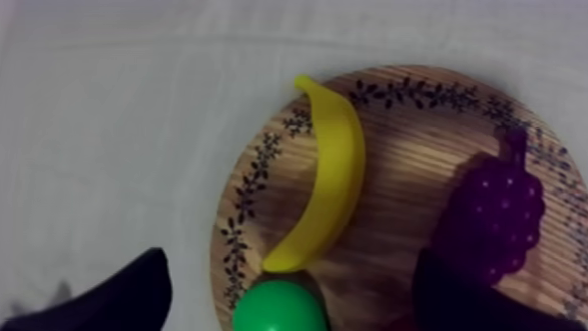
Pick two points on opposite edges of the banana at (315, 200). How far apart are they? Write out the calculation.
Actual span ≈ 12.5 cm
Endpoints: (304, 267), (335, 92)
Span in pixels = √((335 - 304)² + (267 - 92)²) = 178 px
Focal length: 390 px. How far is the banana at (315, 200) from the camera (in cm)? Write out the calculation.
Distance = focal length · actual span / span in pixels = 390 · 12.5 / 178 = 27.4 cm
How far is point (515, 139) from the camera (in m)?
0.216
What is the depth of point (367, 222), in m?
0.285
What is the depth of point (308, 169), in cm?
29.7
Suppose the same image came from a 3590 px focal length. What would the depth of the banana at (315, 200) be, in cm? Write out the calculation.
Distance = focal length · actual span / span in pixels = 3590 · 12.5 / 178 = 252.1 cm
